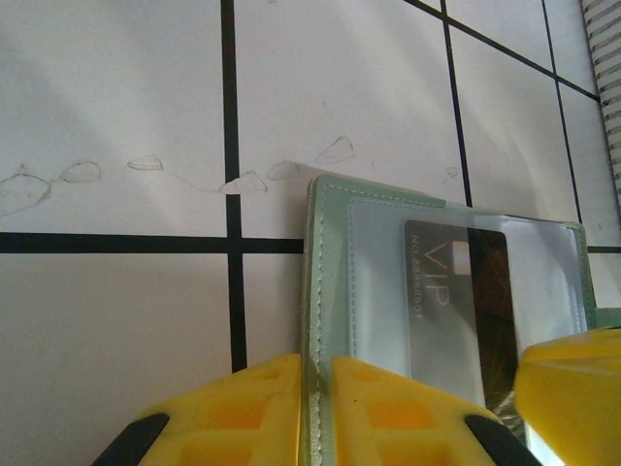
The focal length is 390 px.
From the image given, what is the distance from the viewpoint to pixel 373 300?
4.17 inches

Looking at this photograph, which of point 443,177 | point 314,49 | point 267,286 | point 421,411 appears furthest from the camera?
point 443,177

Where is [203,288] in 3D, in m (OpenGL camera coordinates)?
(-0.025, -0.012, -0.089)

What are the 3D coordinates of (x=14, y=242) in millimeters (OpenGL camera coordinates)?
(-55, -1, -71)

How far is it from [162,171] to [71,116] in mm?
21

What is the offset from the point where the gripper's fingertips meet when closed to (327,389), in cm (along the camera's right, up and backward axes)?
(0.3, -0.4, -0.2)

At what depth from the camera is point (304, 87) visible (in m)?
0.12

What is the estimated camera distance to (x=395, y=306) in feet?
0.36

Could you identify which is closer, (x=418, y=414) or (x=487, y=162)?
(x=418, y=414)

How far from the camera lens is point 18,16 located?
0.08 m

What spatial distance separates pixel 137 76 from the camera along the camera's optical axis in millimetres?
88

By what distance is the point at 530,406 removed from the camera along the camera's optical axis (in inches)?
4.49

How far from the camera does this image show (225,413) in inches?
2.83

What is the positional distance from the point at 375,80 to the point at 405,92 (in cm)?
1.4

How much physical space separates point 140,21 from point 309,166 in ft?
0.18

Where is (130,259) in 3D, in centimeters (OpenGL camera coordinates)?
(-3.8, -0.5, -8.1)

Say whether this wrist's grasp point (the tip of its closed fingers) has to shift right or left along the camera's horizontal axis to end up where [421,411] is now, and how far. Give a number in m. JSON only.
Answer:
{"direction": "right", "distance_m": 0.019}

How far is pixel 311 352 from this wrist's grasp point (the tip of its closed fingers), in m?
0.005

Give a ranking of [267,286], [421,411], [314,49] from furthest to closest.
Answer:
[314,49]
[267,286]
[421,411]

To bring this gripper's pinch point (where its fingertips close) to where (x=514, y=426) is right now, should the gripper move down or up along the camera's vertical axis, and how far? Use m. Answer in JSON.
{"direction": "down", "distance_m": 0.031}

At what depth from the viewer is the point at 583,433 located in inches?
3.86

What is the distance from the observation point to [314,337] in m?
0.10

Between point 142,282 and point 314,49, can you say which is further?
point 314,49

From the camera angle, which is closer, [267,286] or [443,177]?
[267,286]

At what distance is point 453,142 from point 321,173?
0.228 ft
